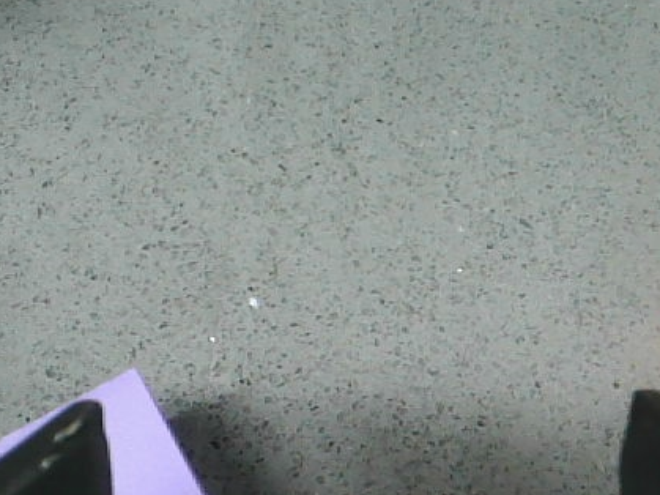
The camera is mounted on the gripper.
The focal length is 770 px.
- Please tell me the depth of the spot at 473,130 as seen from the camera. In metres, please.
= 0.343
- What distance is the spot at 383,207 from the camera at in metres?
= 0.324
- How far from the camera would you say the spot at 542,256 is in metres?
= 0.316
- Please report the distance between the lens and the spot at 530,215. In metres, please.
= 0.324
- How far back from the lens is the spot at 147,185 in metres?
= 0.325
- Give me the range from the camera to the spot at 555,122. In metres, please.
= 0.347
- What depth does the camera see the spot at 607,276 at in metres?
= 0.313
